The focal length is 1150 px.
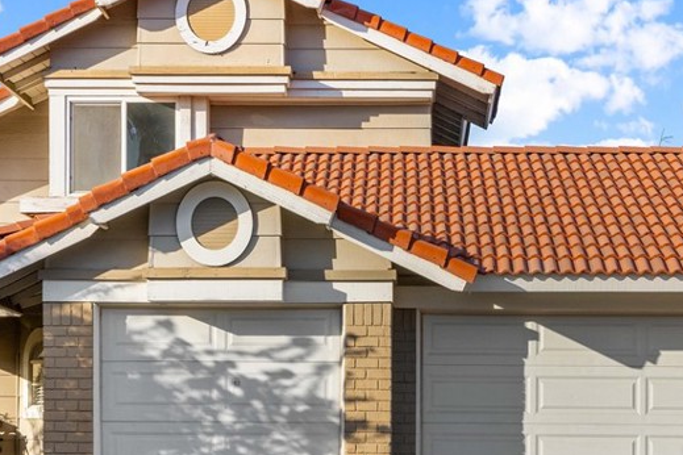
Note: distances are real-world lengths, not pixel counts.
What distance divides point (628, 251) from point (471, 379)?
205cm

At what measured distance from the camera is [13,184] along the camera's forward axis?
15.9 m

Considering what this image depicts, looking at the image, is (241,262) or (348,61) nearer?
(241,262)

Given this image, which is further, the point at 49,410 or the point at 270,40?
the point at 270,40

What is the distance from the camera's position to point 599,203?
502 inches

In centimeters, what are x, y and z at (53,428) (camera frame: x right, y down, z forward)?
(-280, 195, 1118)

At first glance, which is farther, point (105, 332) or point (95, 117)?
point (95, 117)

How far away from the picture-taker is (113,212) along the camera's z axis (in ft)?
35.3

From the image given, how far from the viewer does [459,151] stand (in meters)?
14.4

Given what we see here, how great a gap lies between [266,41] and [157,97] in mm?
1608

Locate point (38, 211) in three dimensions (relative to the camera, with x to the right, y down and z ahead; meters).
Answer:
(-3.93, -0.21, 15.05)

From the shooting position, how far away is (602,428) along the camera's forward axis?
38.2 ft

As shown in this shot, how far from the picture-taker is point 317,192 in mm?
10500

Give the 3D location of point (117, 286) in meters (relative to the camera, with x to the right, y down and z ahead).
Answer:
(-2.18, 0.57, 11.26)

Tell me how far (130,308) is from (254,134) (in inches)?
182

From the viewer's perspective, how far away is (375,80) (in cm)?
1525

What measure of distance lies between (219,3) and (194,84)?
116 centimetres

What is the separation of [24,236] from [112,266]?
0.90 m

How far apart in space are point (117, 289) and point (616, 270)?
4857mm

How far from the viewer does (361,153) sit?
1443 cm

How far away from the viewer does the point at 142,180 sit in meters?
10.6
